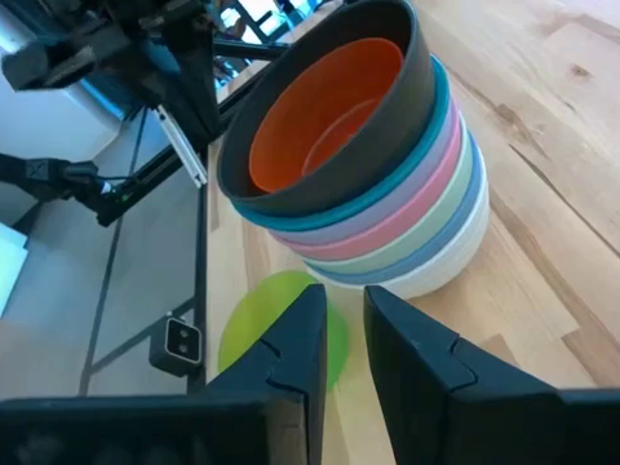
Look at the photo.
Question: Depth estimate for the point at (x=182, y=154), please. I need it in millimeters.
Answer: 693 mm

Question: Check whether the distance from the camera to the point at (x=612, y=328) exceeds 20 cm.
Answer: Yes

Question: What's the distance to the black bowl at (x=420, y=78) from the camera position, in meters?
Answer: 0.206 m

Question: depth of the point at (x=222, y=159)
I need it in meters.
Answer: 0.273 m

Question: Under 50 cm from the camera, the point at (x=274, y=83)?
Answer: Yes

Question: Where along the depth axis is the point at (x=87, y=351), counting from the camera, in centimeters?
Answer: 235.0 cm

